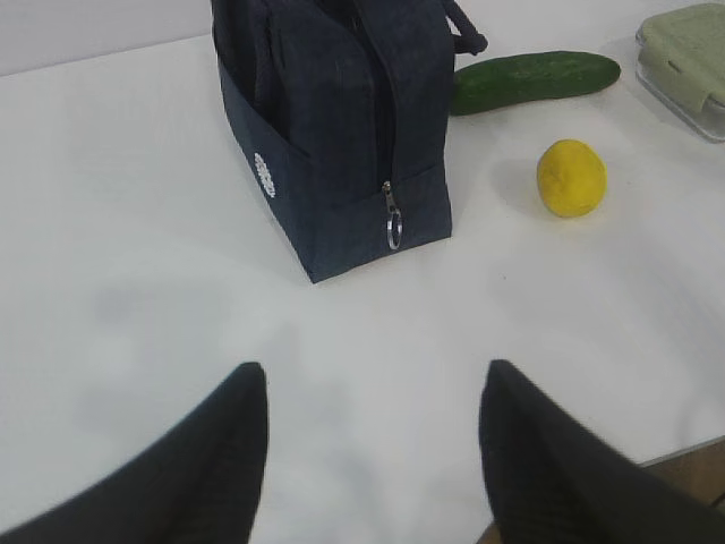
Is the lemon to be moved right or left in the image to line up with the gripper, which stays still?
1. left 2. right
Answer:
1
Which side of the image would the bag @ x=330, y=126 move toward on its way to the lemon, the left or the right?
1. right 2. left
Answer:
1
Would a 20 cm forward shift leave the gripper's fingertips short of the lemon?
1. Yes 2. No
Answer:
1
